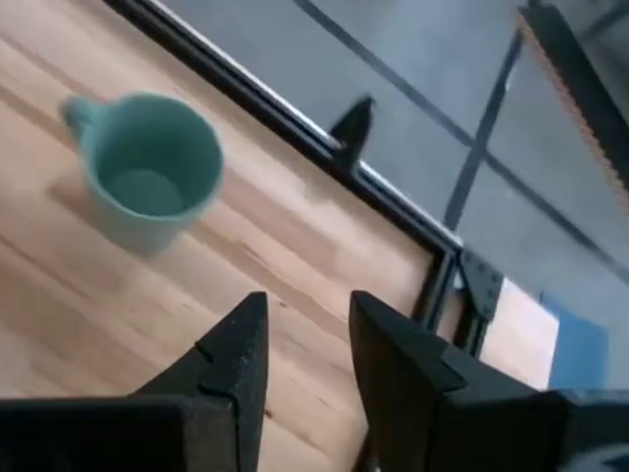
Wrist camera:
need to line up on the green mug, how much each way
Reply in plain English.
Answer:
Adjust 10.5 cm to the left and 1.0 cm up.
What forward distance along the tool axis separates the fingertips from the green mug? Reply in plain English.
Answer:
The green mug is 22.6 cm ahead.
